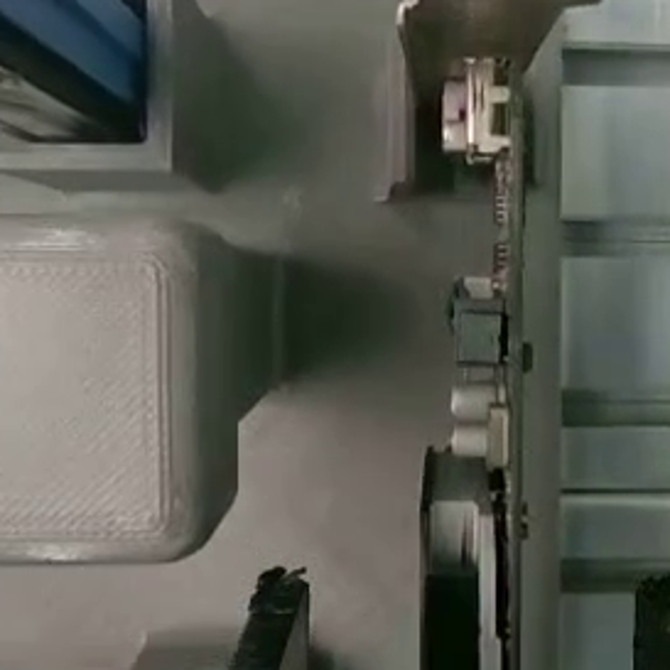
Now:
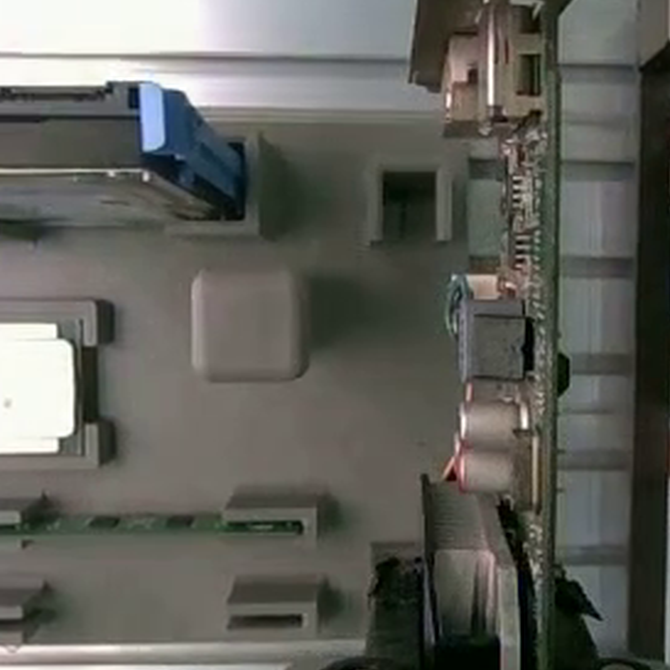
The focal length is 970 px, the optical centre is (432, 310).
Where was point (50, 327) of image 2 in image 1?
out of view
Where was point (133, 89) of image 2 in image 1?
out of view
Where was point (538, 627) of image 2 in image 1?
on the gripper
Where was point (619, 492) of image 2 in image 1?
out of view
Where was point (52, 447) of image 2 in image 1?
out of view
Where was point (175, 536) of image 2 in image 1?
out of view
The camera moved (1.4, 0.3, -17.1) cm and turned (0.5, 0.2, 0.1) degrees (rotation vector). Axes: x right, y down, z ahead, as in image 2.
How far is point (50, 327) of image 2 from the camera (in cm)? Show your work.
Same point in image 1: out of view, so can't triangulate
Depth by eye ≈ 37.0 cm
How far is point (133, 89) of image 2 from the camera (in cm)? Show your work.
Same point in image 1: out of view, so can't triangulate
Depth by eye ≈ 23.5 cm
